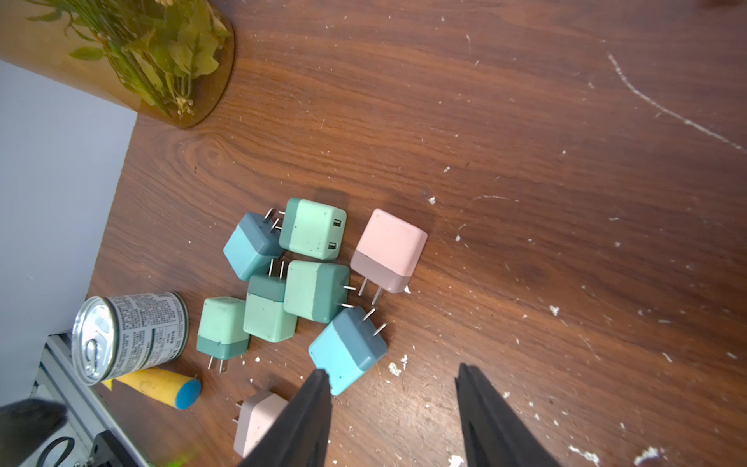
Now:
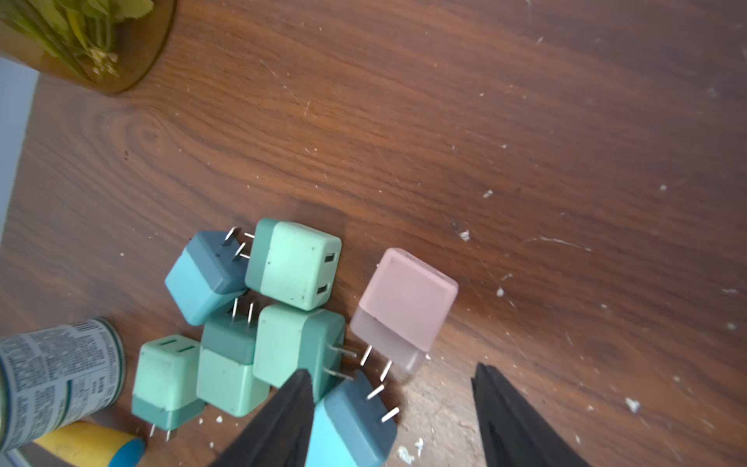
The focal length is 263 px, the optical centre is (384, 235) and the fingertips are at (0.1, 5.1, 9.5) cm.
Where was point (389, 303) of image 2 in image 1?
[376, 245]
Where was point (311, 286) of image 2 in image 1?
[323, 240]
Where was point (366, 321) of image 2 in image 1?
[360, 258]
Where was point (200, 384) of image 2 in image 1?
[246, 321]
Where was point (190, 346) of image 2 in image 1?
[238, 301]
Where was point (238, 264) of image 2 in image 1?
[274, 234]
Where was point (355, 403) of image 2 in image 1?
[355, 322]
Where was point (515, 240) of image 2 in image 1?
[466, 199]
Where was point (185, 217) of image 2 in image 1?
[236, 209]
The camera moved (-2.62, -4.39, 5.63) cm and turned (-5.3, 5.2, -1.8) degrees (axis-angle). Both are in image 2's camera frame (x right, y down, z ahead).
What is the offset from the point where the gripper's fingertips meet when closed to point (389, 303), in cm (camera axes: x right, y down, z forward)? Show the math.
Same point in image 1: (376, 245)
Lens distortion: small
Without the rotation = (376, 245) rotated by (5.3, -5.2, 1.8) degrees = (352, 220)
Parallax in y = 220 − 303 = -83 px
Pixels from centre = 220 − 235 = -15 px
Depth = (focal length × move down − pixels from centre × move ahead) / parallax = (263 × (-4.39) − (-15) × 5.63) / (-83) = (-1154.57 − (-84.45)) / (-83) = -1070.12 / (-83) = 12.9 cm
Right of the camera ≈ 0.2 cm
Down from the camera ≈ 3.1 cm
Offset = (right, down, depth) − fingertips = (0.2, 3.1, 12.9) − (0.1, 5.1, 9.5) = (0.1, -2.0, 3.4) cm
Between the fingers? no
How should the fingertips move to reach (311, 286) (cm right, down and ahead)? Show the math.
Same point in image 1: (323, 240)
Lens distortion: small
Without the rotation = (323, 240) rotated by (5.3, -5.2, 1.8) degrees = (297, 213)
Parallax in y = 213 − 286 = -73 px
Pixels from centre = 213 − 235 = -22 px
Depth = (focal length × move down − pixels from centre × move ahead) / parallax = (263 × (-4.39) − (-22) × 5.63) / (-73) = (-1154.57 − (-123.86)) / (-73) = -1030.71 / (-73) = 14.1 cm
Right of the camera ≈ -4.0 cm
Down from the camera ≈ 2.6 cm
Offset = (right, down, depth) − fingertips = (-4.0, 2.6, 14.1) − (0.1, 5.1, 9.5) = (-4.1, -2.5, 4.6) cm
Between the fingers? no
